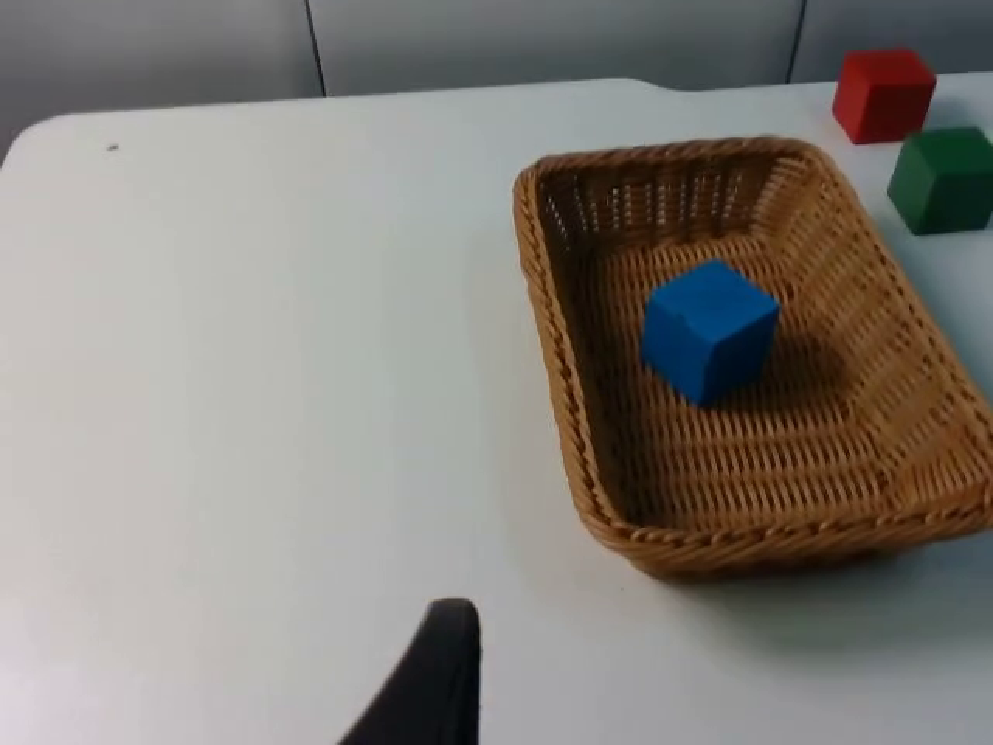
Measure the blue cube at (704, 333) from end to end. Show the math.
Real size ~ 6.9 cm
Opposite edges: (671, 382), (744, 278)
Size in pixels = sqrt((744 - 671)**2 + (382 - 278)**2) = 127 px
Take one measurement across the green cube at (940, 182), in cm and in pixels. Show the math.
Real size ~ 6.6 cm
Opposite edges: (940, 131), (940, 232)
Size in pixels = 232 - 131 = 101 px
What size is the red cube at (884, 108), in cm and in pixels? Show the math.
Real size ~ 6.7 cm
Opposite edges: (881, 49), (887, 141)
Size in pixels = sqrt((887 - 881)**2 + (141 - 49)**2) = 92 px
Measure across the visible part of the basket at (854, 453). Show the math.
Real size ~ 19.7 cm
Opposite edges: (550, 383), (928, 317)
Size in pixels = sqrt((928 - 550)**2 + (383 - 317)**2) = 384 px
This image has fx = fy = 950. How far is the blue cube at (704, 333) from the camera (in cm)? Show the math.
Depth = focal length * real size / size in pixels = 950 * 6.9 / 127 = 51.6 cm
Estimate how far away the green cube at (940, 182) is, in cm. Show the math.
Depth = focal length * real size / size in pixels = 950 * 6.6 / 101 = 62.1 cm
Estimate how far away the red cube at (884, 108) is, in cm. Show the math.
Depth = focal length * real size / size in pixels = 950 * 6.7 / 92 = 69.2 cm
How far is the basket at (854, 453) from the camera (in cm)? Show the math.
Depth = focal length * real size / size in pixels = 950 * 19.7 / 384 = 48.7 cm
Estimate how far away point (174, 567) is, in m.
0.480
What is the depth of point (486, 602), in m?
0.461
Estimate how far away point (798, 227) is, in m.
0.601
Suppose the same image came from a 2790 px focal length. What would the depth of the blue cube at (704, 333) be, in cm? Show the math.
Depth = focal length * real size / size in pixels = 2790 * 6.9 / 127 = 151.6 cm
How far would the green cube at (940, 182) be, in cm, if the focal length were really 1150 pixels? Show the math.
Depth = focal length * real size / size in pixels = 1150 * 6.6 / 101 = 75.1 cm
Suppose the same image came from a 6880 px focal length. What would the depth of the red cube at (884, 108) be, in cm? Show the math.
Depth = focal length * real size / size in pixels = 6880 * 6.7 / 92 = 501.0 cm
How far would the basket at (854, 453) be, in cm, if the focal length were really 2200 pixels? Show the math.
Depth = focal length * real size / size in pixels = 2200 * 19.7 / 384 = 112.9 cm
